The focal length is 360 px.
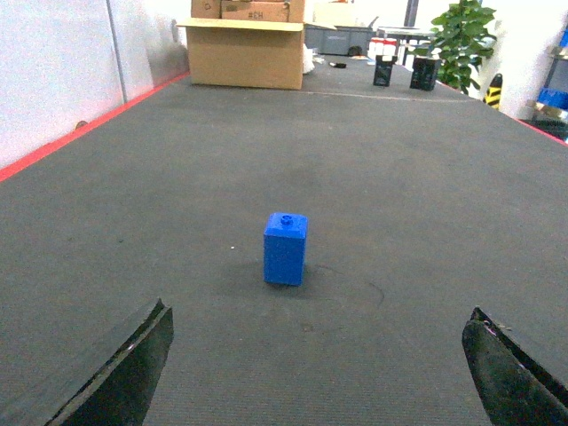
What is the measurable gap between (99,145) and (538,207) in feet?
2.95

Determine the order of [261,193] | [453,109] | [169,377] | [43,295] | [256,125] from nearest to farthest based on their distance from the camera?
[169,377] < [43,295] < [261,193] < [256,125] < [453,109]

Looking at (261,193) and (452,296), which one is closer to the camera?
(452,296)

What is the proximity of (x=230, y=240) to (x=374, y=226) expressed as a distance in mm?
216

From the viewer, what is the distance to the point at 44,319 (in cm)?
36.2

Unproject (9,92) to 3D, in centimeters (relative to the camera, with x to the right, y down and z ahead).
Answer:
(-56.6, -25.7, 71.1)

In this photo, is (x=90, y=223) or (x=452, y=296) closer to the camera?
(x=452, y=296)

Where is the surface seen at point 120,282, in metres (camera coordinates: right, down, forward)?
(-0.199, 0.071, 0.411)

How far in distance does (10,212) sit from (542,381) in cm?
67.3

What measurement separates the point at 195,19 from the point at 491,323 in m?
1.51

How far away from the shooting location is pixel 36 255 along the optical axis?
1.482 feet

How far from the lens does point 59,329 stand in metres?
0.35

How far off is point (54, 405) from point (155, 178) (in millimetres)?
644

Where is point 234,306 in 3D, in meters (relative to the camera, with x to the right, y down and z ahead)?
(-0.062, 0.092, 0.385)

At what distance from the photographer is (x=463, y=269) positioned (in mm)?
457

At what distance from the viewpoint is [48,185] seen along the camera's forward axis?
24.63 inches

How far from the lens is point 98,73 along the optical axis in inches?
40.06

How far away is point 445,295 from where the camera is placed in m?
0.41

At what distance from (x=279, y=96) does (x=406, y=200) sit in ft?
2.82

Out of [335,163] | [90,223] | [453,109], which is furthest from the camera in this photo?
[453,109]

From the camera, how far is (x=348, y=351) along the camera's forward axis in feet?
1.12

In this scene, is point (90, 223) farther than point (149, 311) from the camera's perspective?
Yes

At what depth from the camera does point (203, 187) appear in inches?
25.15
